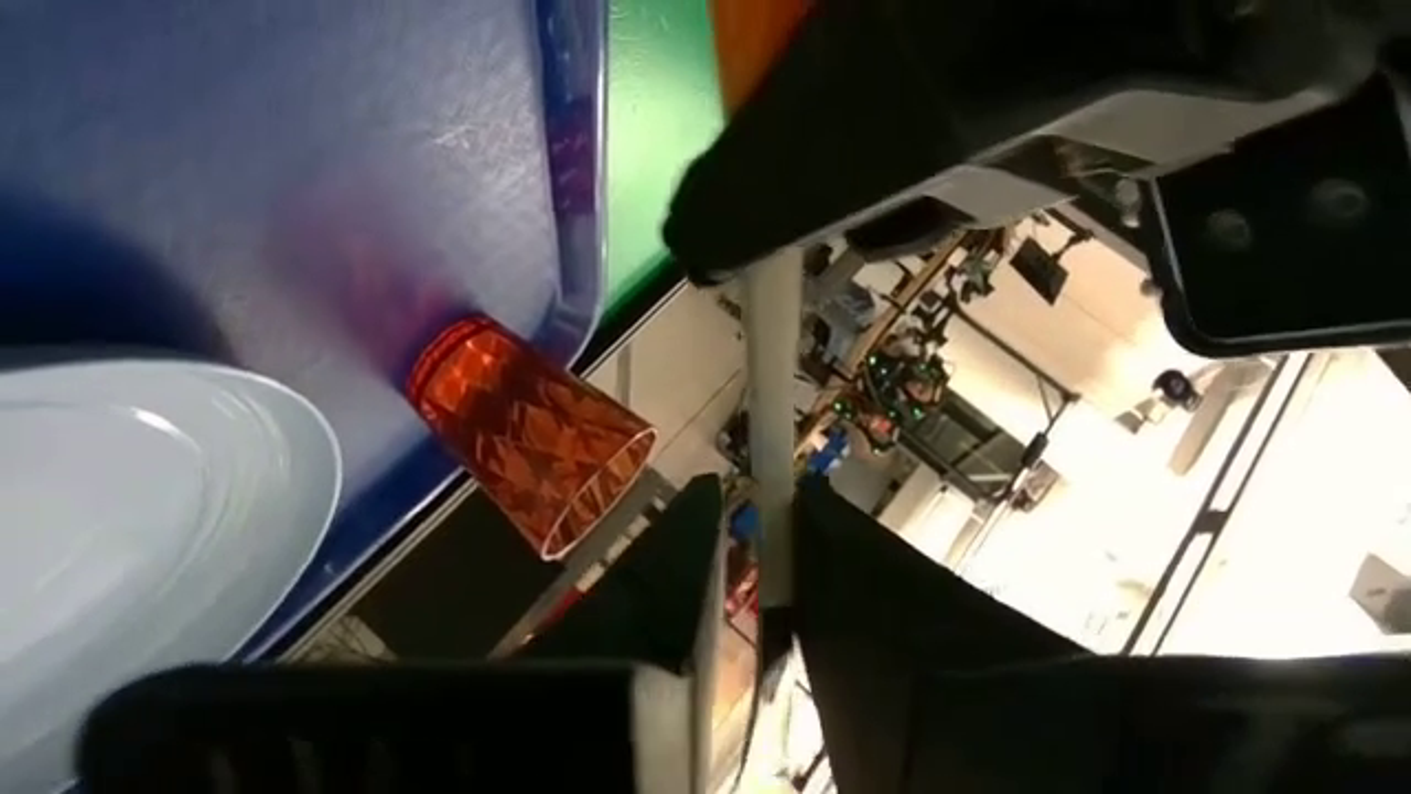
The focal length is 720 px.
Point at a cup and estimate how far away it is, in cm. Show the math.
Location: (552, 444)
Opposite edges: (439, 334), (610, 506)
Span in the image = √((610 − 439)² + (506 − 334)²) = 243 px
Real span ≈ 12.9 cm
Depth = focal length × real span / span in the image = 720 × 12.9 / 243 = 38.2 cm
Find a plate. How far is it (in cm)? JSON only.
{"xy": [173, 464], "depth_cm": 27.5}
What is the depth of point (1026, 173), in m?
0.116
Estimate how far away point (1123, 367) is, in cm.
393.9
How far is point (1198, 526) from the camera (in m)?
2.930
